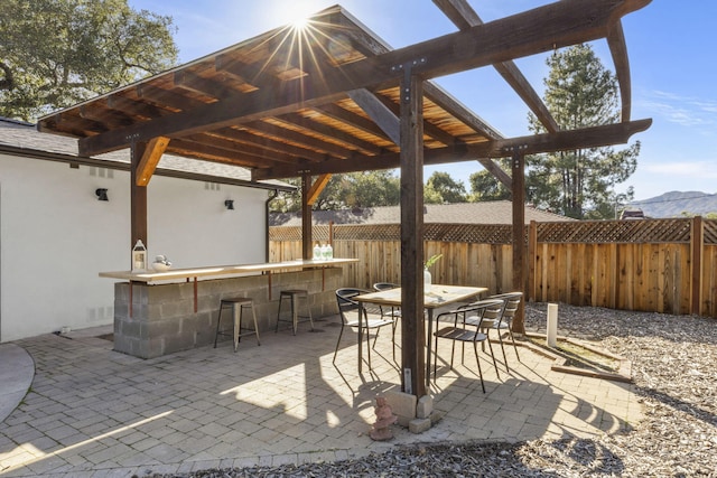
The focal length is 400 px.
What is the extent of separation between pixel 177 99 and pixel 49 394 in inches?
122

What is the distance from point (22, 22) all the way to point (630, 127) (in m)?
14.5

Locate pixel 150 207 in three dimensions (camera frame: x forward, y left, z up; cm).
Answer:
(704, 369, 56)

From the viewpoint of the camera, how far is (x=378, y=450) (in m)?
2.53

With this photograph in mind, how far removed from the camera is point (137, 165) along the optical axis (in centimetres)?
503

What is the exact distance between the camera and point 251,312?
591 centimetres

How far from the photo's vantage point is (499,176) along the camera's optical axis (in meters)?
5.88

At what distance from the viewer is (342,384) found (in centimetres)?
378

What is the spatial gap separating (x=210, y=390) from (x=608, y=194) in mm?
20754

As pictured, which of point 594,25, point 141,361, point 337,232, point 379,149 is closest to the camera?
point 594,25

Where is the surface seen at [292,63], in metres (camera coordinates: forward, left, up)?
(3.35, 0.55, 1.49)

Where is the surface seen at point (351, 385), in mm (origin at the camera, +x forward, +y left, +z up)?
(3742, 69, -1386)

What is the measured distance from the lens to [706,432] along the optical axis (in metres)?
2.79

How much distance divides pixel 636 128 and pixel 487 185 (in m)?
24.4

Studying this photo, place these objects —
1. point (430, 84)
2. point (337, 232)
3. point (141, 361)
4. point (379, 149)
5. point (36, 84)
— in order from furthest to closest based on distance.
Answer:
1. point (36, 84)
2. point (337, 232)
3. point (379, 149)
4. point (141, 361)
5. point (430, 84)

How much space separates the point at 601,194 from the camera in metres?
19.0

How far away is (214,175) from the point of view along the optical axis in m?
8.04

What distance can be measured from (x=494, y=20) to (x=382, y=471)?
2910 mm

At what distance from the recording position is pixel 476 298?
26.8 ft

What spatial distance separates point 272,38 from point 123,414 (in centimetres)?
317

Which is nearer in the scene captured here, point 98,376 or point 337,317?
point 98,376

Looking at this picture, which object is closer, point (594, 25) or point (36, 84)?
point (594, 25)

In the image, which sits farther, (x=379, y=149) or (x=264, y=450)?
(x=379, y=149)
